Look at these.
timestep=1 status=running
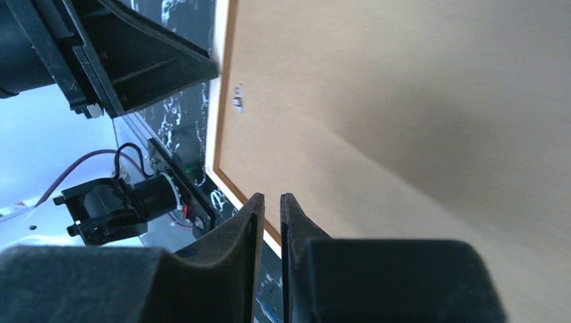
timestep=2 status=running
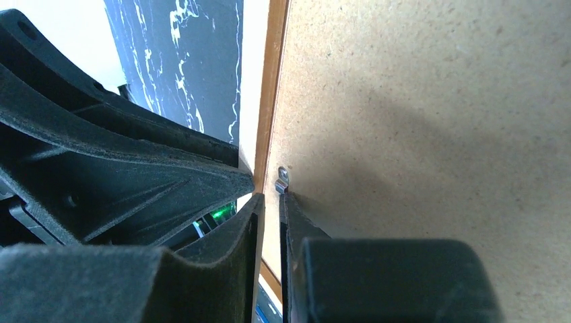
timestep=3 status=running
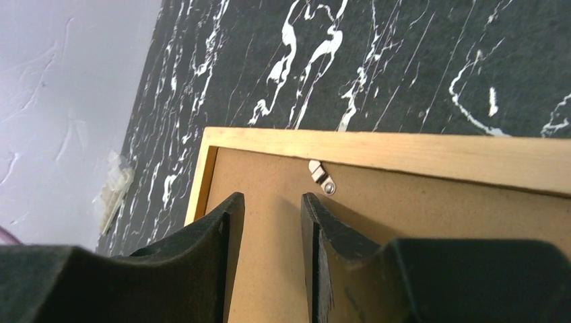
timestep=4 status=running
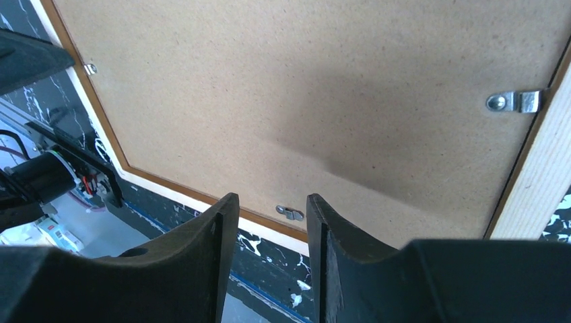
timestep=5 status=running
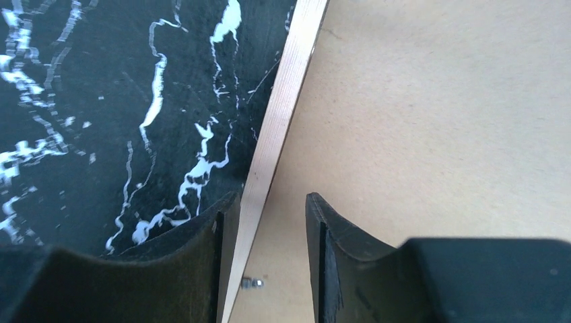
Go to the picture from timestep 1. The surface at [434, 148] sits 14.7 centimeters from the camera.
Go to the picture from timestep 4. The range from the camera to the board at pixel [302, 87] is 14.9 centimeters.
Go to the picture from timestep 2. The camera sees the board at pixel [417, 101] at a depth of 7.6 centimeters.
